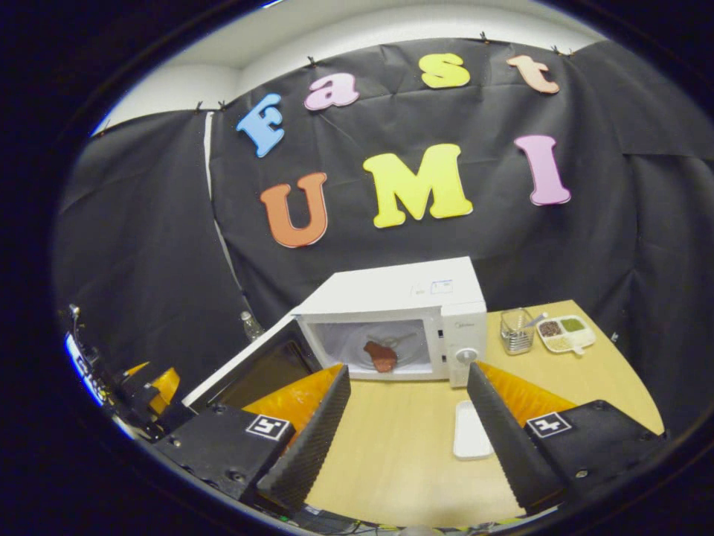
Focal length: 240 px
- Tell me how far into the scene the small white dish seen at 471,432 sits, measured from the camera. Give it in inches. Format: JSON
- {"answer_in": 12.4}
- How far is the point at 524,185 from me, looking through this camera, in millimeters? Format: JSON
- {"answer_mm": 634}
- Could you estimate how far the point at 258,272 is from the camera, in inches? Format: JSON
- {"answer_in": 43.6}
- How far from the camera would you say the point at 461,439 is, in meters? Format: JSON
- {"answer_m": 0.306}
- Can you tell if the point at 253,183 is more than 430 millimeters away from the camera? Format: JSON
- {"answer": true}
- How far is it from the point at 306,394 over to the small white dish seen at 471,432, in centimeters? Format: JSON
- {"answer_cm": 42.2}
